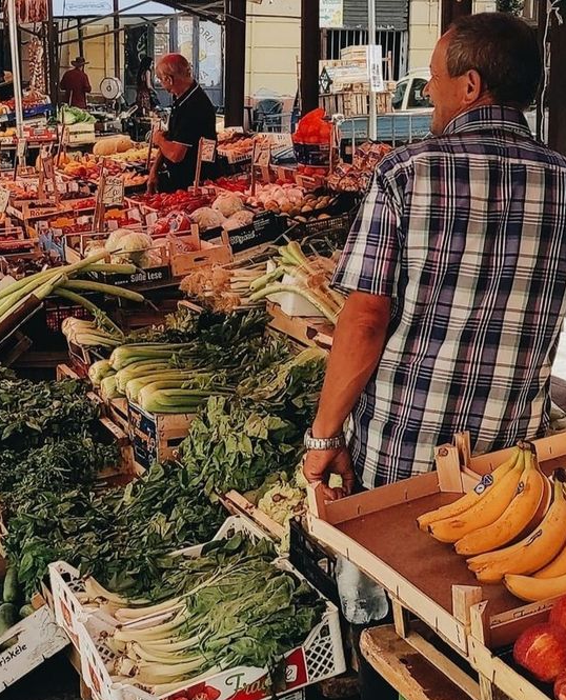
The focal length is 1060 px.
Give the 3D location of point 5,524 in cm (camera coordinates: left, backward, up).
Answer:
(102, -392, -64)

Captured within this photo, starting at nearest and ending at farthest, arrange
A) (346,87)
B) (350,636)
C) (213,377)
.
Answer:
(350,636), (213,377), (346,87)

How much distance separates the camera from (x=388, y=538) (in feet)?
7.81

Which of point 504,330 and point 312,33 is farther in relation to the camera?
point 312,33

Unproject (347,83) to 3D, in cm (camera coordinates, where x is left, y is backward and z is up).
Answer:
(-95, -1524, 389)

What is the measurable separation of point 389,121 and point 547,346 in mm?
16962

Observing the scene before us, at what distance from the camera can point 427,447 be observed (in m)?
2.64

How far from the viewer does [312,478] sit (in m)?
2.74

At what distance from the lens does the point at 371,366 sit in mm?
2584

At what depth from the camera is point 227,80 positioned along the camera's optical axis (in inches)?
439

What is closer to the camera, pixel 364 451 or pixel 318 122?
pixel 364 451

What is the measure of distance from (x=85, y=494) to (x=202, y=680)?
1.41 metres

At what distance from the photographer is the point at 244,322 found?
4908mm

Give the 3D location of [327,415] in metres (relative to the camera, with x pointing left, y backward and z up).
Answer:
(-0.11, -2.65, -0.16)

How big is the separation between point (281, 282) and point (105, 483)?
3.96 ft

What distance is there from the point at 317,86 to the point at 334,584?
25.2 ft

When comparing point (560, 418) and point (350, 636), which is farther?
point (560, 418)

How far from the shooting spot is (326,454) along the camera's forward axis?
2.72 m

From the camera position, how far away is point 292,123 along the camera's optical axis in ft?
58.3

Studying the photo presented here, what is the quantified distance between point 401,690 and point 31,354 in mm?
3887

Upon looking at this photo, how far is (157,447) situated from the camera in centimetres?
426

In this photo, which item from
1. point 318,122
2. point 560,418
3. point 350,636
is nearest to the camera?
point 350,636

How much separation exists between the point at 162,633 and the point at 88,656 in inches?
8.4
